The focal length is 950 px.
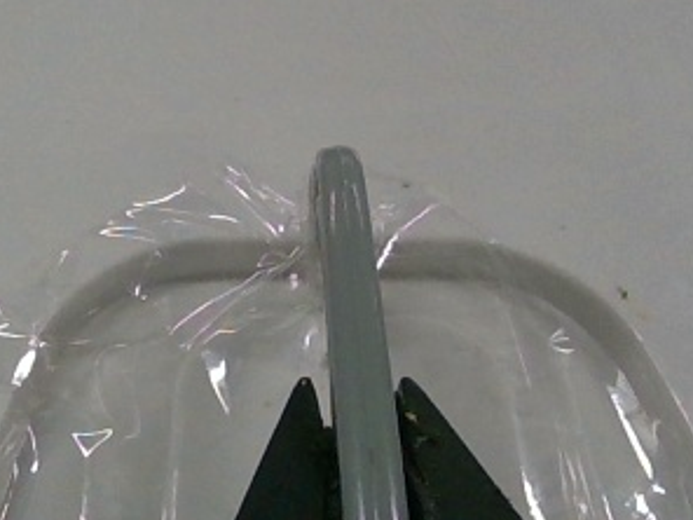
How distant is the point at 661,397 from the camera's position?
0.460 feet

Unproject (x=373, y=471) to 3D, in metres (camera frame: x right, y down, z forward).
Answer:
(0.002, 0.018, 0.083)

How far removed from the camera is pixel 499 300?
14.9cm

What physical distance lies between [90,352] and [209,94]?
0.208 feet

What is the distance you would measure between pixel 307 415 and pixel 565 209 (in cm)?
8.6

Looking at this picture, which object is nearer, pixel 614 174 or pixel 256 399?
pixel 256 399

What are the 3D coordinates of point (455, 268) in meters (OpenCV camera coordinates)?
(0.017, 0.001, 0.152)

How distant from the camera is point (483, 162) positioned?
0.171 m

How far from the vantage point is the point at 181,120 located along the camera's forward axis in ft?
0.572

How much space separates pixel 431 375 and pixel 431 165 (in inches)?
1.82

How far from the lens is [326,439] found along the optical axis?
0.090 meters

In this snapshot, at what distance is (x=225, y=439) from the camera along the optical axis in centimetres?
12.8

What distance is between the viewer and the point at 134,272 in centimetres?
14.7

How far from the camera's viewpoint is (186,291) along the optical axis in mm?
145

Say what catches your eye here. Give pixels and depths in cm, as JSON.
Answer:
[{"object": "narrow grey handle bar", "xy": [347, 397], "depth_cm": 9.2}]

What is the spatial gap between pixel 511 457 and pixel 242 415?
0.037 metres

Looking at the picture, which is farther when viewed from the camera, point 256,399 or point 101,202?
point 101,202
